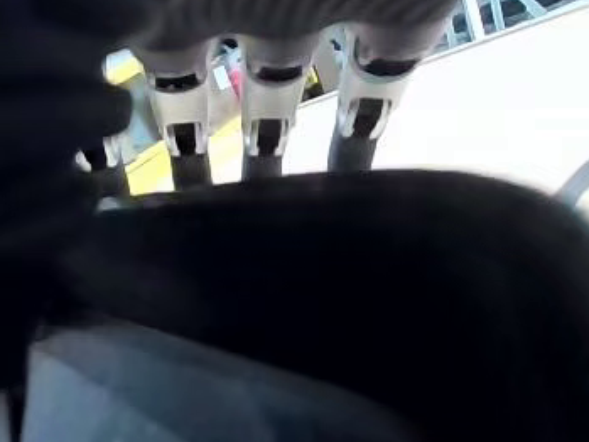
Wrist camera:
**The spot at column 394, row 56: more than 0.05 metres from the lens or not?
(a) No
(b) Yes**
b

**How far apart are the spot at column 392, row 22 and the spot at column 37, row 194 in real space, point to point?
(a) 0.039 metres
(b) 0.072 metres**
b

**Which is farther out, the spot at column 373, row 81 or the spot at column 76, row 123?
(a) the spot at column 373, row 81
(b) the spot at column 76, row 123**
a

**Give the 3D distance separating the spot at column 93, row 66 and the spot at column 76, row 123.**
0.007 metres

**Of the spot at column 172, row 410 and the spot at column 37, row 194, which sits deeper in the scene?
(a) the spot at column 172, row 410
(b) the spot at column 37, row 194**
a

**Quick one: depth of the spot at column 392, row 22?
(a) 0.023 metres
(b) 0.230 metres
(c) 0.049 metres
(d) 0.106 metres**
d

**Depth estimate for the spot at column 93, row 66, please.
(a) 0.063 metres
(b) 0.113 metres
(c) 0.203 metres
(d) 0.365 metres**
a

